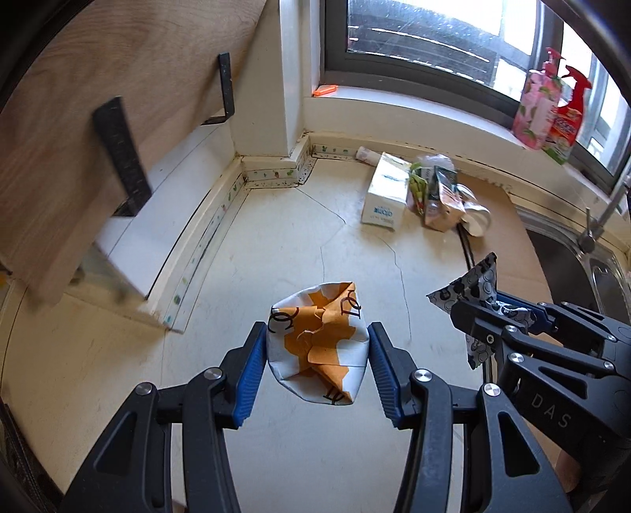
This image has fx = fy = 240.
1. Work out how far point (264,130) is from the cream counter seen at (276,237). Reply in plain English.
They're about 16.6 cm apart.
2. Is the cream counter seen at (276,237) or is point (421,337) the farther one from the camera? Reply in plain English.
the cream counter seen at (276,237)
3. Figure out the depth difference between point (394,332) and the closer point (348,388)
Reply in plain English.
14.0 cm, approximately.
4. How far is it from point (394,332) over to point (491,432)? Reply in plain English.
19.2 cm
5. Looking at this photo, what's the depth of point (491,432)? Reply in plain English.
4.2 cm.
